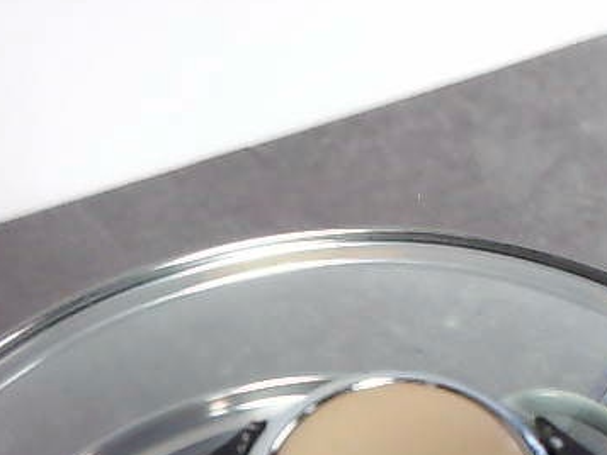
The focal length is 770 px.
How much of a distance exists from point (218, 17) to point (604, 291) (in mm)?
513

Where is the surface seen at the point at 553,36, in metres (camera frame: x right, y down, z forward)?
(0.291, -0.224, 0.895)

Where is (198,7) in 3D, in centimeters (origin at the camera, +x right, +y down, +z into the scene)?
(-8.0, -17.1, 63.5)

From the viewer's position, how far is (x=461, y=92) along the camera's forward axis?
0.811 m

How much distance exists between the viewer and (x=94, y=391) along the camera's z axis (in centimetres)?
18.4

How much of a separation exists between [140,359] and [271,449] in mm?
93

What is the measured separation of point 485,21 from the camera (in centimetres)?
82.0

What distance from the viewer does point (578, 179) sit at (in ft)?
2.197

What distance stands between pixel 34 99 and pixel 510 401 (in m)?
0.495

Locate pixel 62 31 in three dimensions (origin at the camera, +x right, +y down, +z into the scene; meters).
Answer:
(-0.168, -0.137, 0.587)

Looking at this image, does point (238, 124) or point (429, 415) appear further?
point (238, 124)

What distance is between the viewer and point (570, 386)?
188mm

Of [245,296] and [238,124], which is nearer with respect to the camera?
[245,296]

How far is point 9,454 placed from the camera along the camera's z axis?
17.3cm

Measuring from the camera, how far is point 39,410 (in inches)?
7.06

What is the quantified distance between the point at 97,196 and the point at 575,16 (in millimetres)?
587

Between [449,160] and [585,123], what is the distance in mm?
165

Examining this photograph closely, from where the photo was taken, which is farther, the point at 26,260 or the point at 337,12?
the point at 337,12

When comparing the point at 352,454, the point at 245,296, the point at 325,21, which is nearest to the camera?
the point at 352,454

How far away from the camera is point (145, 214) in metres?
0.631

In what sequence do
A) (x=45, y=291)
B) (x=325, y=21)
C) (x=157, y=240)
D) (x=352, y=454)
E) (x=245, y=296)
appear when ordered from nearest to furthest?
1. (x=352, y=454)
2. (x=245, y=296)
3. (x=45, y=291)
4. (x=157, y=240)
5. (x=325, y=21)

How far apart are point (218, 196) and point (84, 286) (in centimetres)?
14.2

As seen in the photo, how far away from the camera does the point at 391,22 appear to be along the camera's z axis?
75.1cm
